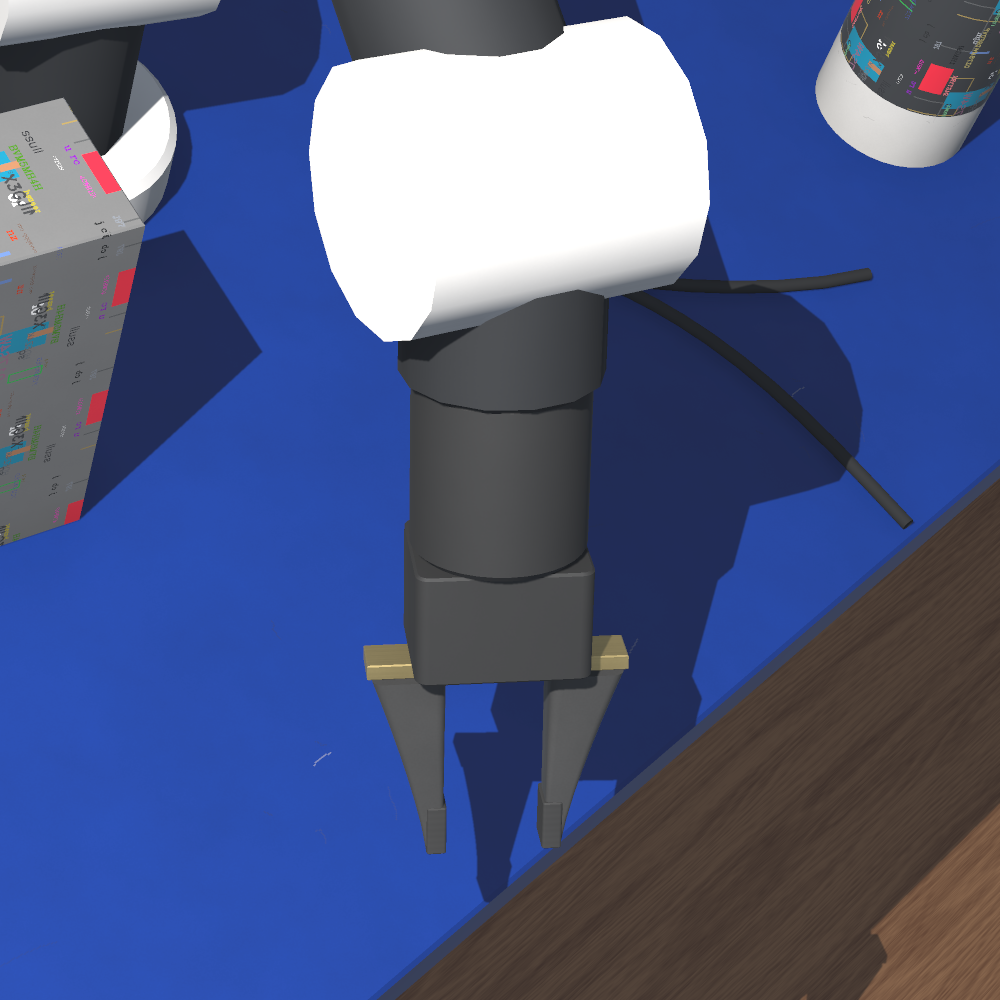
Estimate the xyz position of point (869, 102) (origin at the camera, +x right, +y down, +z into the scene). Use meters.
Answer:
(0.196, -0.211, 1.451)

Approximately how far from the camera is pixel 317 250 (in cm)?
133.5

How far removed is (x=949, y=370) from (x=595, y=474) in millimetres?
216

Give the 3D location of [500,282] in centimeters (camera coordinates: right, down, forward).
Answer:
(0.0, -7.0, 88.3)

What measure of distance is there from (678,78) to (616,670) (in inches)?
8.82

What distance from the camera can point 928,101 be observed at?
56.56 inches

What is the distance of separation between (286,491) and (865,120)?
41.4cm

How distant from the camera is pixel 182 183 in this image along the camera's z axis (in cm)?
133.8

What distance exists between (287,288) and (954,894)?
118.2cm

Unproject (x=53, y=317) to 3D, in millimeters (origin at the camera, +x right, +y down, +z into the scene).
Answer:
(-175, -71, 1069)

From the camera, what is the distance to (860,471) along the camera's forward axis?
1331 mm

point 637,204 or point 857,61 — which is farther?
point 857,61

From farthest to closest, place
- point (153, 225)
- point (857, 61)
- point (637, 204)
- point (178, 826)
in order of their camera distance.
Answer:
point (857, 61), point (153, 225), point (178, 826), point (637, 204)

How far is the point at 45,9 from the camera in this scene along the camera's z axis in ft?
3.832

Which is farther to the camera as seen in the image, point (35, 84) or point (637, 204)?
point (35, 84)

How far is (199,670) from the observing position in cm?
117.6

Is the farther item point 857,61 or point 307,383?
point 857,61

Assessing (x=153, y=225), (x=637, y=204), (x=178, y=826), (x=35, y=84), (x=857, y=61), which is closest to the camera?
(x=637, y=204)

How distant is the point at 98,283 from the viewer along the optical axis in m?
1.067

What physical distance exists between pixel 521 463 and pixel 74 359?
0.250 metres

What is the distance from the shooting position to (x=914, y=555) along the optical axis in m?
2.512

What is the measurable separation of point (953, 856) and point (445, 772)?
1.233 m

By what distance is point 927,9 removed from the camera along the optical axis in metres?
1.394
